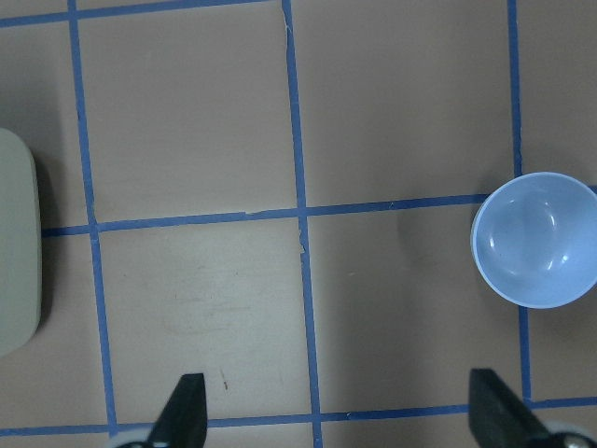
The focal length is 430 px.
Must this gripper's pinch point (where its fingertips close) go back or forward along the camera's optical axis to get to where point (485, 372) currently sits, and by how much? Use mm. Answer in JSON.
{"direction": "back", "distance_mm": 22}

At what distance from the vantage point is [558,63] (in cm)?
46.8

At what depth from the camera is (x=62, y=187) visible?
49.4cm

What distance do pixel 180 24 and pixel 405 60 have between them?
0.823 feet

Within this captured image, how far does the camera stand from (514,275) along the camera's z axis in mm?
470

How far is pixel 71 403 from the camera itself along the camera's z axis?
1.671ft

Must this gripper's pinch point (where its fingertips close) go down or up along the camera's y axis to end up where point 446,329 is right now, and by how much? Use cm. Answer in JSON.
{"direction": "down", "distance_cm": 6.0}

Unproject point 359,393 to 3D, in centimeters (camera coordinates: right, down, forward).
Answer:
(6.7, 19.2, 49.6)

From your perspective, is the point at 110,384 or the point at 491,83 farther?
the point at 110,384

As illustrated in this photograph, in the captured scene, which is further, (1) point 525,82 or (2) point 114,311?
(2) point 114,311

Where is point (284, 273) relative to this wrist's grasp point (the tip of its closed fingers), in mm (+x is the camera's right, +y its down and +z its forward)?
(-32, -4, 331)

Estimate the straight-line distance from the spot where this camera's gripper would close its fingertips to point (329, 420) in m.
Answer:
0.378

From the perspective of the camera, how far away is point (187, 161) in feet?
1.599

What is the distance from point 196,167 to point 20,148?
19.0 centimetres

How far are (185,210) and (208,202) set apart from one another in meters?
0.028

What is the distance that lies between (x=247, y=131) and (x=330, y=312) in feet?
0.736

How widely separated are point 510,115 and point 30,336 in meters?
0.590

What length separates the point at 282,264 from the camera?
1.610ft

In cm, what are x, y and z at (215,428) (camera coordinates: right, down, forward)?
(-10.0, 23.7, 50.5)

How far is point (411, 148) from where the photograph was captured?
478 millimetres

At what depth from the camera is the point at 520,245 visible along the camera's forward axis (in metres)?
0.475

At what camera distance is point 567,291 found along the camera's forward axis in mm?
437

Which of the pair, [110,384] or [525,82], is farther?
[110,384]

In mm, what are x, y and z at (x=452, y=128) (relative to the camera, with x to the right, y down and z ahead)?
(167, -107, 476)

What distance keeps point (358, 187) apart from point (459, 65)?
0.559 ft
